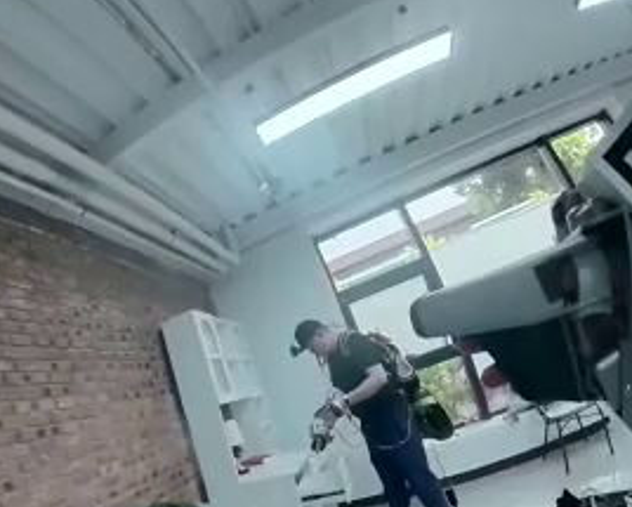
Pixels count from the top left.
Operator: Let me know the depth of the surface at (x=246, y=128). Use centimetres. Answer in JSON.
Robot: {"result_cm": 243.8}
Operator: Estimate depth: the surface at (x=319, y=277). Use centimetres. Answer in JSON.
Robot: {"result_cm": 346.6}
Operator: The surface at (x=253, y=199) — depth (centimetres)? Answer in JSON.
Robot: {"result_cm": 332.6}
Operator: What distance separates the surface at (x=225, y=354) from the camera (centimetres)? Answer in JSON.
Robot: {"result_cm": 240.5}
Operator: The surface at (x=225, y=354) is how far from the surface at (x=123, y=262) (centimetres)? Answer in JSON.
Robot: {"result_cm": 97.8}
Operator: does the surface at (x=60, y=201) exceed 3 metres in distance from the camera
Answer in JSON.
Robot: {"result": false}
